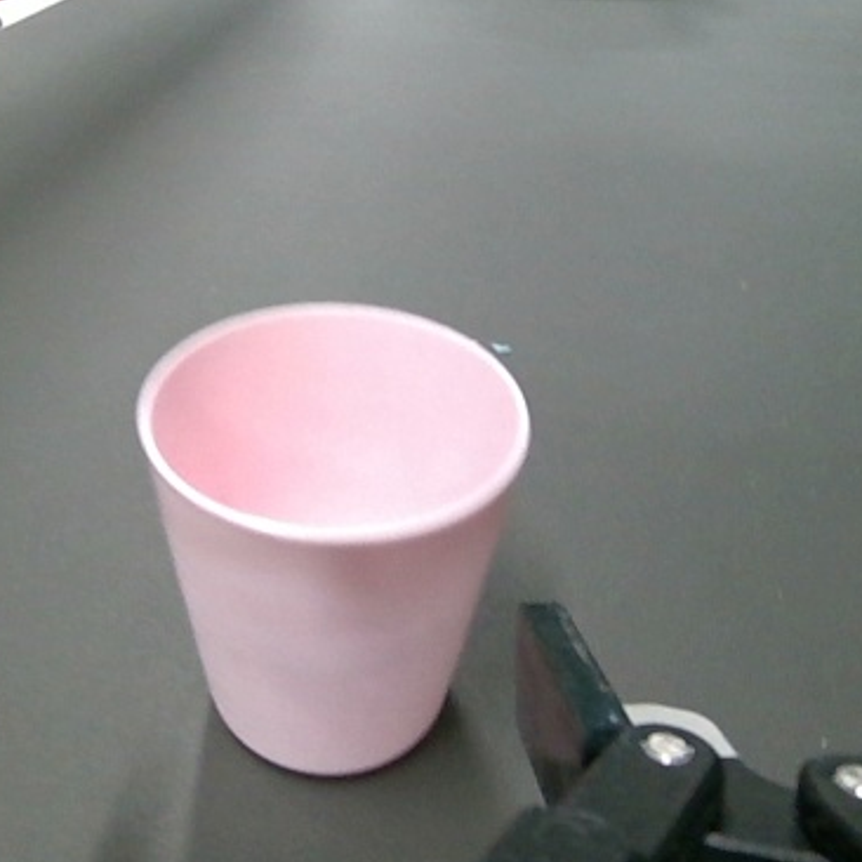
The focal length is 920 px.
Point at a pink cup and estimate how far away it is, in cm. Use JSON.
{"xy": [337, 446], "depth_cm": 22.5}
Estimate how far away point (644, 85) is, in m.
0.667
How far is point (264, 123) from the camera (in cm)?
58.4
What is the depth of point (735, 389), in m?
0.331
